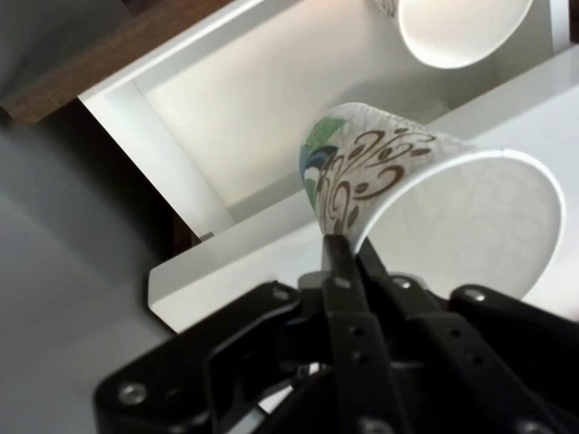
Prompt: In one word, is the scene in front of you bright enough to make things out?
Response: Yes

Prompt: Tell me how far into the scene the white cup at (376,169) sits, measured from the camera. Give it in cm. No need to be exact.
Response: 16 centimeters.

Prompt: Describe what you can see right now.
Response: A black gripper is at a white paper cup with brown swirls and a green and blue pattern, above an open white drawer with another cup in view.

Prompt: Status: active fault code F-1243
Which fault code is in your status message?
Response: The fault code is F-1243.

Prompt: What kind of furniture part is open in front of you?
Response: It looks like an open white drawer.

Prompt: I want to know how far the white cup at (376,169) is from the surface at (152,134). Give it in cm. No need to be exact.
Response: 24 centimeters.

